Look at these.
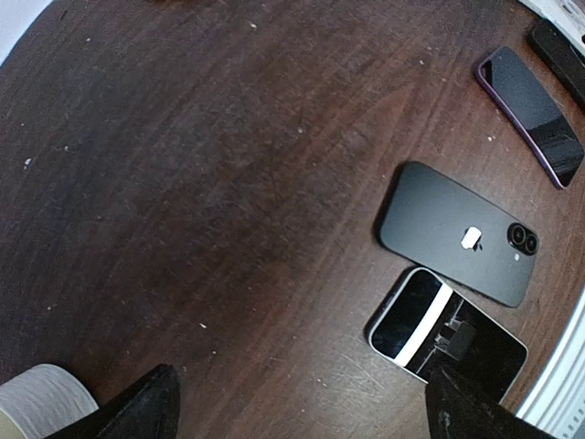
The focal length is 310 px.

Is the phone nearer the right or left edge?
Right
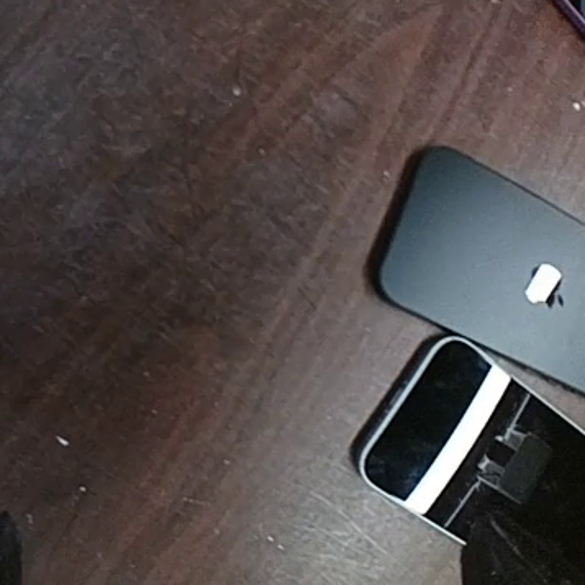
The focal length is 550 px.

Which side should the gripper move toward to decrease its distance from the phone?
Right
